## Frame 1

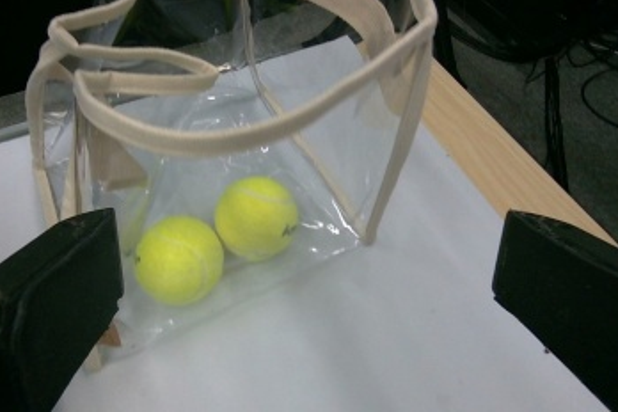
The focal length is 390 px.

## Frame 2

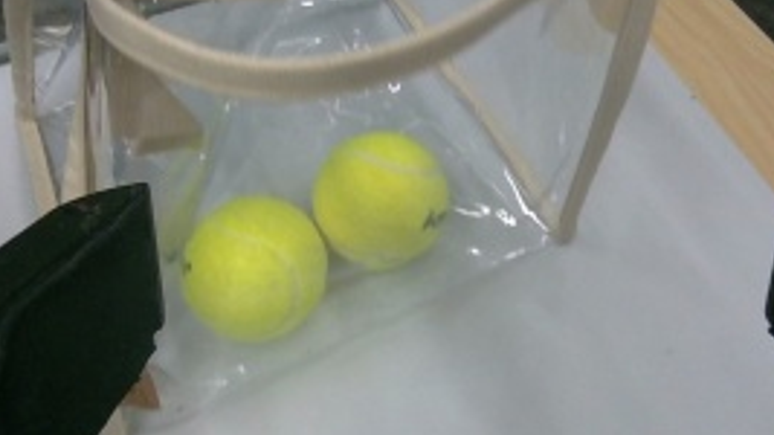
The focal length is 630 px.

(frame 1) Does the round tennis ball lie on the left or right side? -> left
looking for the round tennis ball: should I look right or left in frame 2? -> left
